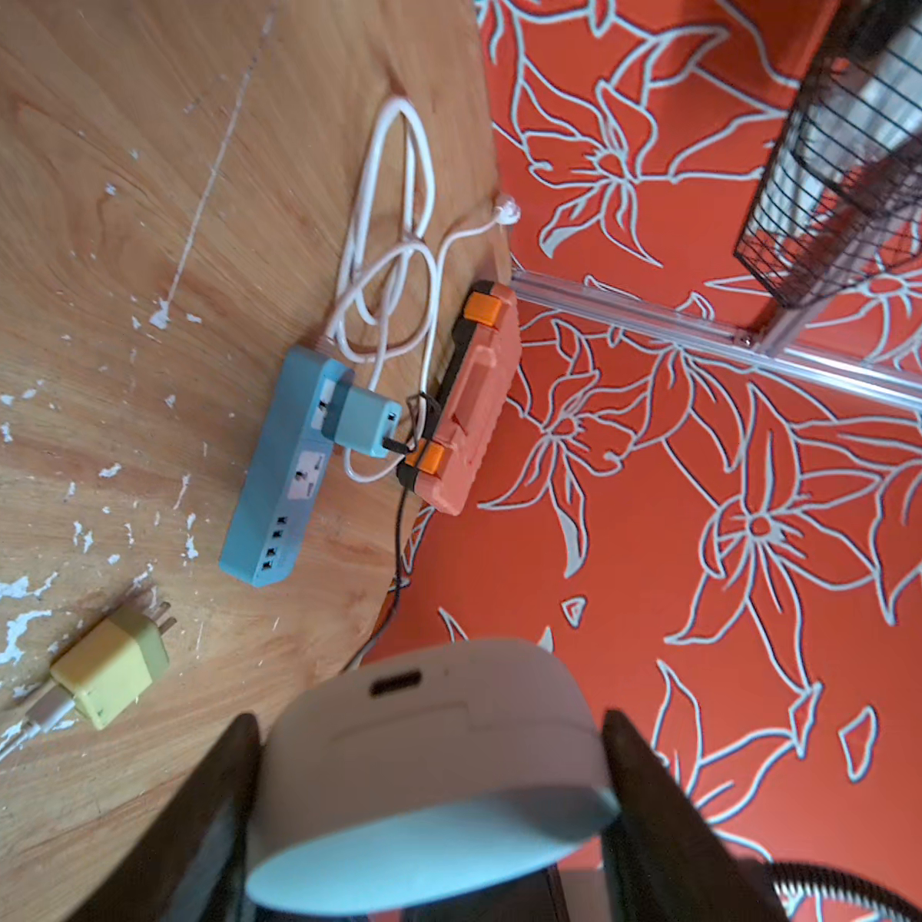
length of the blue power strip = 15.4 centimetres.
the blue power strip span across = 5.2 centimetres.
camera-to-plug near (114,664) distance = 26.7 centimetres.
